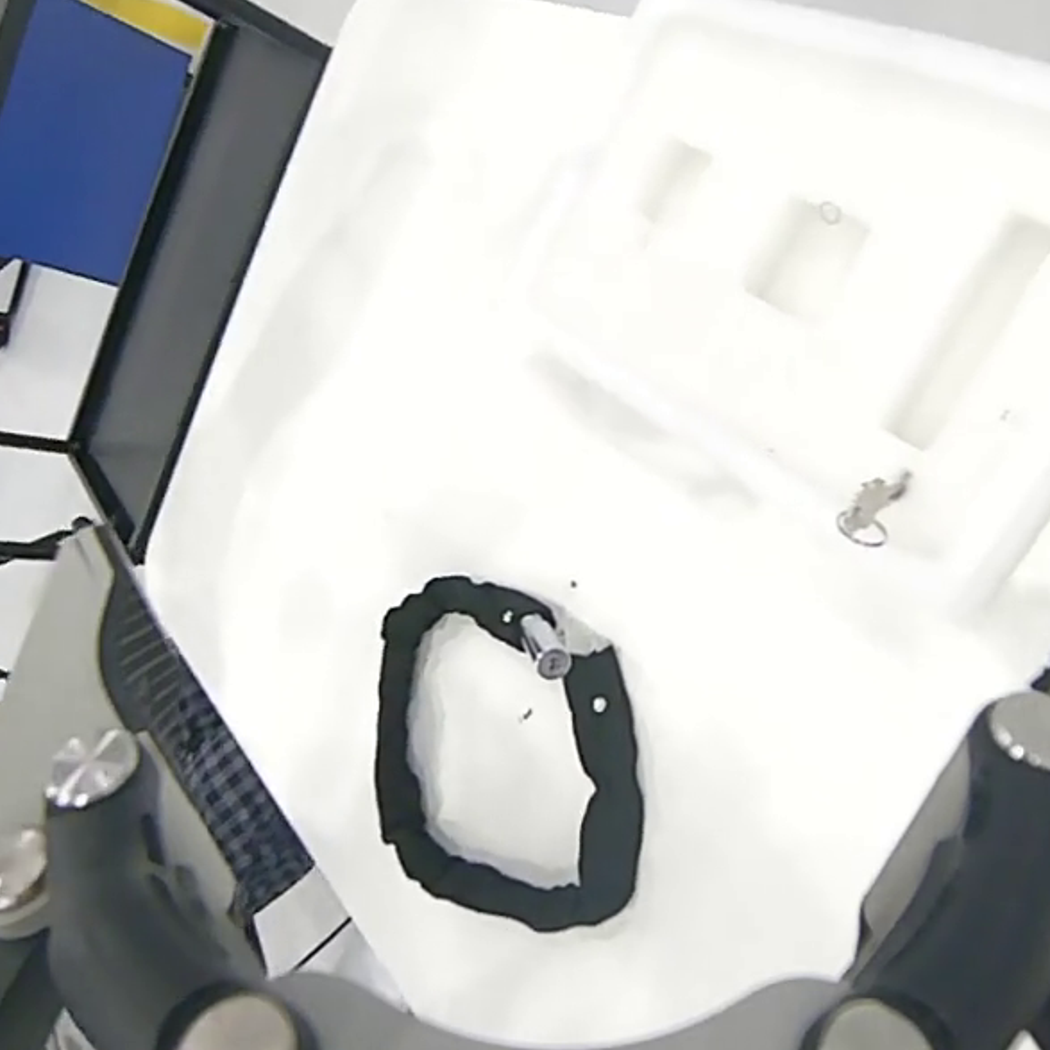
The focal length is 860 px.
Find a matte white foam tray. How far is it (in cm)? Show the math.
Pixel: (848, 253)
Opposite edges: (740, 480), (979, 47)
Span in the image = √((979 − 740)² + (480 − 47)²) = 495 px
Real span ≈ 20.7 cm
Distance from the camera = focal length × real span ÷ span in the image = 860 × 20.7 ÷ 495 = 36.0 cm
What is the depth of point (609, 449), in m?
0.49
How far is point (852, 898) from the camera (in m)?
0.37
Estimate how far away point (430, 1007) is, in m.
0.52
